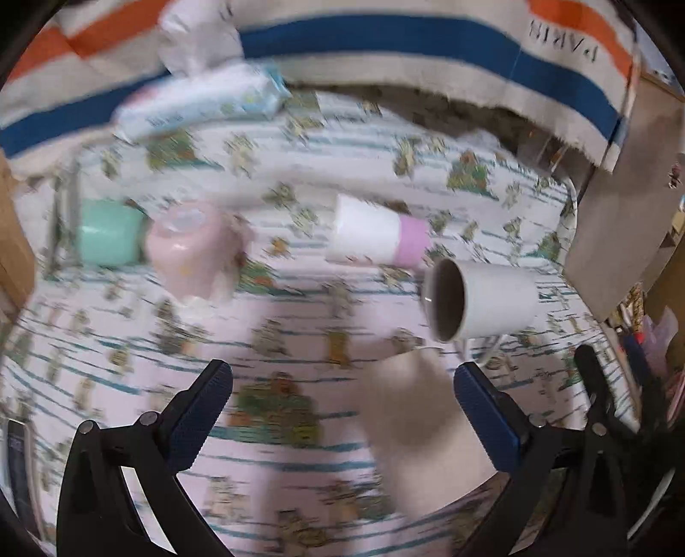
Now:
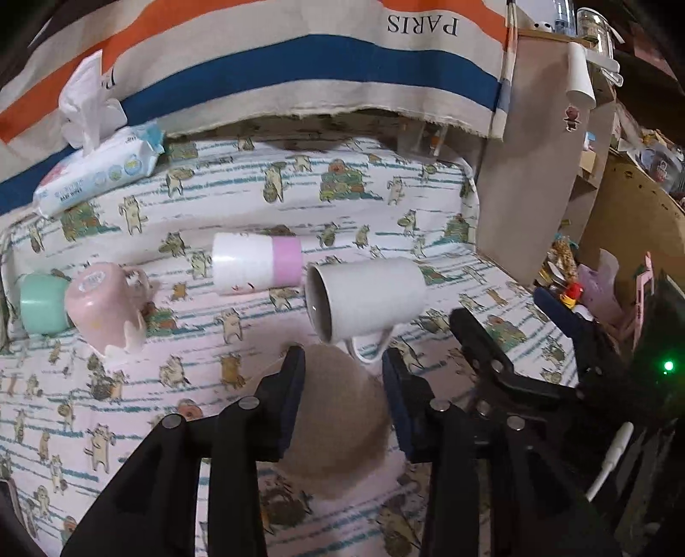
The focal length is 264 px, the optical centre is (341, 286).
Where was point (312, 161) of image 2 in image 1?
[446, 146]
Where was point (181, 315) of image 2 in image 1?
[281, 274]
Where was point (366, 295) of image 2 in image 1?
[495, 301]
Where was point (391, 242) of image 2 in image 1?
[493, 243]
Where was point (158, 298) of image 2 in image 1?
[252, 249]
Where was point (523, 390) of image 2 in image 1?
moved
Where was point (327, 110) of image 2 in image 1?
[475, 99]
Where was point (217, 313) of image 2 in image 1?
[323, 280]
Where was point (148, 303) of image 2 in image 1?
[241, 254]
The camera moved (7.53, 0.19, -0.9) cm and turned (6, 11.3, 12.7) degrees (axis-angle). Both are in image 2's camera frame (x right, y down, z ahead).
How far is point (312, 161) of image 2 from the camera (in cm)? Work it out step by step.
In image 1: (446, 146)
Lens distortion: too large to triangulate
Estimated depth ≈ 32.9 cm
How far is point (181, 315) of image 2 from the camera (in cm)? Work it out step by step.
In image 1: (281, 274)
Lens distortion: too large to triangulate
Estimated depth ≈ 27.7 cm
